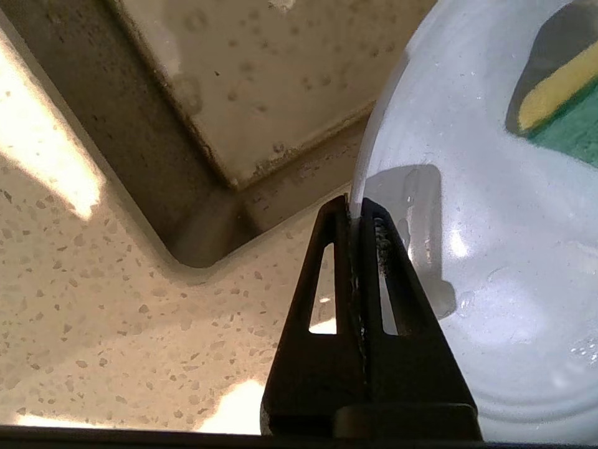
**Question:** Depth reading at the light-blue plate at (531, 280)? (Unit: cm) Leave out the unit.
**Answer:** 15.5

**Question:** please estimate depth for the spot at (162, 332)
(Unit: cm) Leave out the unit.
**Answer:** 17.2

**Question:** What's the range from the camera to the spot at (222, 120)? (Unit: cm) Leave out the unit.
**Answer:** 34.7

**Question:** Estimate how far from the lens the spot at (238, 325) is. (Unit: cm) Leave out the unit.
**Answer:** 17.5

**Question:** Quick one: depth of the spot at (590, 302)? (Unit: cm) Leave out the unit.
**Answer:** 16.2

